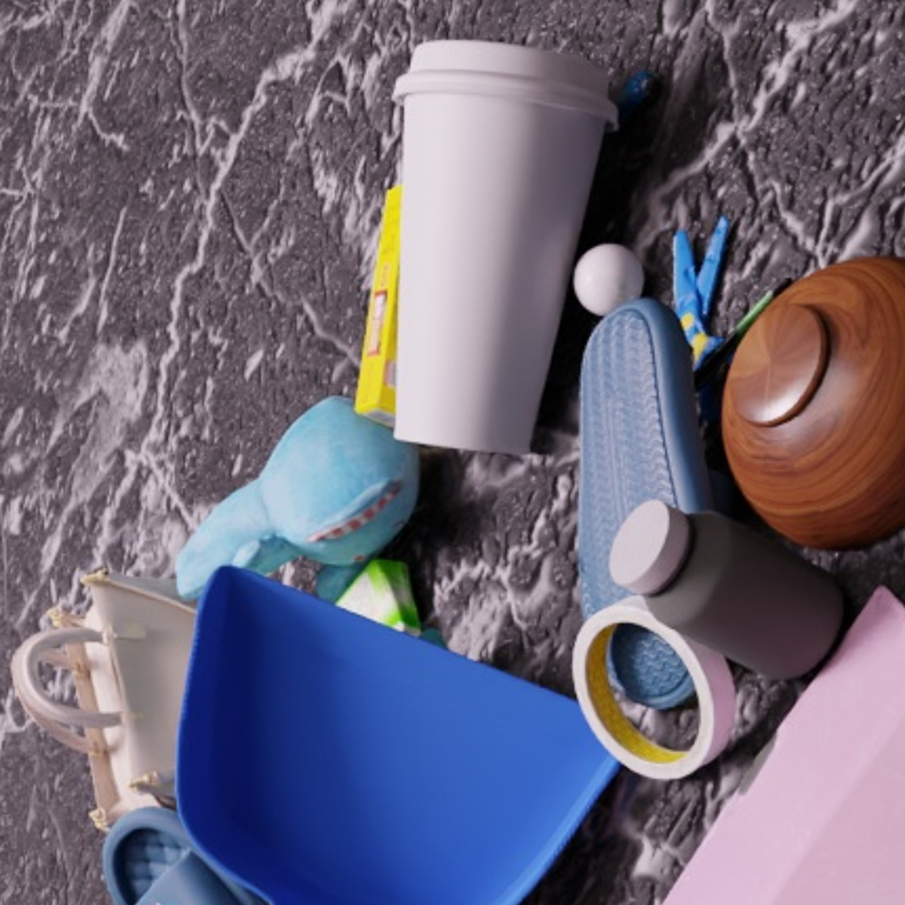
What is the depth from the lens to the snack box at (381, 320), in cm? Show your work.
Edge pixels: (390, 187), (383, 424)
True size across the line of sight ≈ 14.9 cm
Size in pixels = √((390 − 383)² + (424 − 187)²) = 237 px
Focal length ≈ 1930 px
Depth = focal length × true size / size in pixels = 1930 × 14.9 / 237 = 121.3 cm
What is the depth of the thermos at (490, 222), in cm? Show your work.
Edge pixels: (511, 44), (472, 451)
True size across the line of sight ≈ 24.0 cm
Size in pixels = √((511 − 472)² + (451 − 44)²) = 409 px
Depth = focal length × true size / size in pixels = 1930 × 24.0 / 409 = 113.3 cm
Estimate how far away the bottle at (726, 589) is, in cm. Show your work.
Edge pixels: (619, 528), (835, 645)
True size across the line of sight ≈ 11.7 cm
Size in pixels = √((835 − 619)² + (645 − 528)²) = 246 px
Depth = focal length × true size / size in pixels = 1930 × 11.7 / 246 = 91.8 cm
